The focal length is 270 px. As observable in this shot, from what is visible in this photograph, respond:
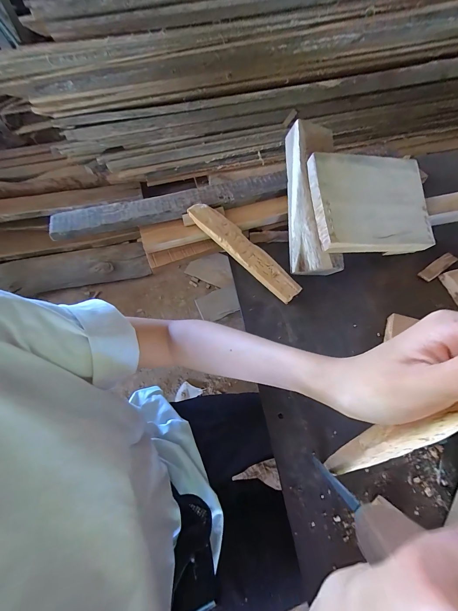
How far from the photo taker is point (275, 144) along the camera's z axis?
3.941 feet

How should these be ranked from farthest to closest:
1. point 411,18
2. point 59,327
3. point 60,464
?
point 411,18
point 59,327
point 60,464

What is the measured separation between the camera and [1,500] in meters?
0.175

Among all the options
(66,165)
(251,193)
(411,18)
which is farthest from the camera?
(66,165)

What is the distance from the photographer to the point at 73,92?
1130 mm

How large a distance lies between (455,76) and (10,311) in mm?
1698

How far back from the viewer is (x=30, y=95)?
112.2 centimetres

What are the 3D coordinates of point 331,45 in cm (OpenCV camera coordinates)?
(41.8, -105.6, 109.6)

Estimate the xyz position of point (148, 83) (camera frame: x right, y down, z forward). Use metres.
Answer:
(-0.342, -0.942, 1.146)

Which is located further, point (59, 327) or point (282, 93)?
point (282, 93)

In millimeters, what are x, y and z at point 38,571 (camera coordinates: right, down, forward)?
(-124, 174, 176)

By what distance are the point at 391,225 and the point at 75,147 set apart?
1487 mm

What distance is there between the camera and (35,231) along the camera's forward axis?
1.358 metres

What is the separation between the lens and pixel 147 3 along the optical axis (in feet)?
3.326

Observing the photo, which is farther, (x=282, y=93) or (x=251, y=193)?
(x=282, y=93)

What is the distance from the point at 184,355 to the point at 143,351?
50 millimetres

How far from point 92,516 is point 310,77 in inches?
60.80

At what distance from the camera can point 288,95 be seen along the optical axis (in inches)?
46.22

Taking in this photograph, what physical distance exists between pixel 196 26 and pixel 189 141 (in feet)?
1.345

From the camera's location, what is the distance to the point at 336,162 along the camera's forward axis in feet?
1.263

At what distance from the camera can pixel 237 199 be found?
1.479 feet

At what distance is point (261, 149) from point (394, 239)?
1035 mm

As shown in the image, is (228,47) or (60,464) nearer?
(60,464)
